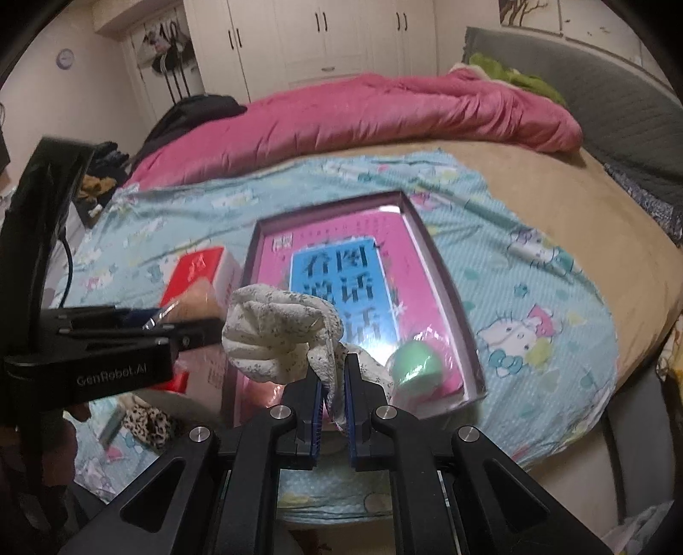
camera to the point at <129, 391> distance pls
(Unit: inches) 3.1 inches
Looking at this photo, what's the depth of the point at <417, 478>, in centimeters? 5.1 centimeters
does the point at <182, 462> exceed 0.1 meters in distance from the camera no
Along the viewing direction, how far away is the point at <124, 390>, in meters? 0.076 meters
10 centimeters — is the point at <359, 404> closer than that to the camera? yes
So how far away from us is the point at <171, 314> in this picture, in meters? 0.155 meters
